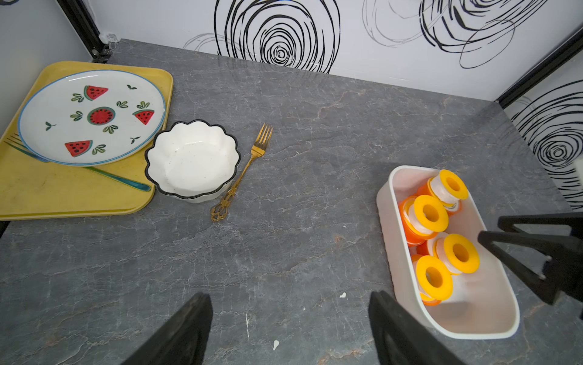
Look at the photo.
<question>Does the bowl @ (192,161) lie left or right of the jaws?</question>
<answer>left</answer>
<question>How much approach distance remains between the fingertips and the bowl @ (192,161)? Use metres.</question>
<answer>0.275 m</answer>
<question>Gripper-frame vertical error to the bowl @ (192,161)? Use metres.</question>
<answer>down 0.041 m</answer>
